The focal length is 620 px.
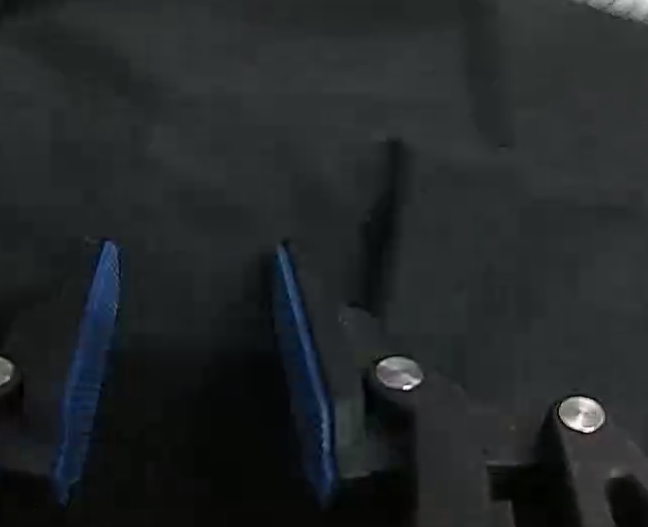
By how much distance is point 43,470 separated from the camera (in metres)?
0.062

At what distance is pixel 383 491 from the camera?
2.91 inches

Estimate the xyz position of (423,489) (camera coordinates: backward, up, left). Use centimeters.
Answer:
(-6.6, -2.6, -1.2)

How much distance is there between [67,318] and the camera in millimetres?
84

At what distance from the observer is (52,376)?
74 mm

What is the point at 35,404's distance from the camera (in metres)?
0.070

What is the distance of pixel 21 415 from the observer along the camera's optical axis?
0.069 m

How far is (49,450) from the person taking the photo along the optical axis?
0.065 metres

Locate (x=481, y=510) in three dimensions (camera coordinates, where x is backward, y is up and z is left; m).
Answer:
(-0.063, -0.028, -0.018)

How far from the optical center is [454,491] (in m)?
0.065

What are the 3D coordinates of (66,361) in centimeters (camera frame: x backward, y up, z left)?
(-7.6, -1.4, 3.3)

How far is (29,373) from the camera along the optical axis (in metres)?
0.074
